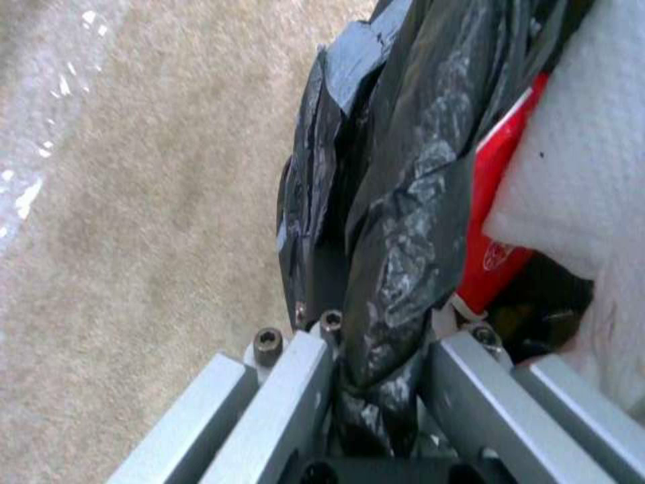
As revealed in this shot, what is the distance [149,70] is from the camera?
1.099ft

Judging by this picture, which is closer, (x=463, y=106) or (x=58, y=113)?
(x=463, y=106)

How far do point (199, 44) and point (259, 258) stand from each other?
185mm

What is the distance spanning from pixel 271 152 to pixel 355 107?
0.276 metres

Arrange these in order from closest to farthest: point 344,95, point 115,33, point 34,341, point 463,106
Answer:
point 463,106 < point 344,95 < point 34,341 < point 115,33

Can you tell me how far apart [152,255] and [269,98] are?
0.585 ft

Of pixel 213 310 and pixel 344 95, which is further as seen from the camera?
pixel 213 310

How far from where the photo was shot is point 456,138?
7.2 centimetres

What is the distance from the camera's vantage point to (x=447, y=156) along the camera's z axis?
73mm

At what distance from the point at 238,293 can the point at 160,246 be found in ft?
0.281

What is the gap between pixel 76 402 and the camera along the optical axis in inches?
11.75

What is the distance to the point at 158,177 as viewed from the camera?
0.332m

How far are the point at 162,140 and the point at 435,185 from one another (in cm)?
32.8

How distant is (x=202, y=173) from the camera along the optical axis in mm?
346

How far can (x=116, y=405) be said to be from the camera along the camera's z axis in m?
0.308

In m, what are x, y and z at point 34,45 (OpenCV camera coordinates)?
(-0.267, -0.137, 0.305)

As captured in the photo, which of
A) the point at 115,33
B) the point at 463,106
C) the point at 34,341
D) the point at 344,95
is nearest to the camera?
the point at 463,106

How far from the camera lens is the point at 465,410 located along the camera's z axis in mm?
79

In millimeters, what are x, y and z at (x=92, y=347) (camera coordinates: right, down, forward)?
(-213, 74, 305)

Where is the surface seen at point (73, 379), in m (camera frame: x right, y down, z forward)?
(-0.226, 0.095, 0.299)

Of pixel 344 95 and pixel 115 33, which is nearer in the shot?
pixel 344 95

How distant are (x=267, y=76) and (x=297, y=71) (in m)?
0.038

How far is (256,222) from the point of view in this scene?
36.1cm
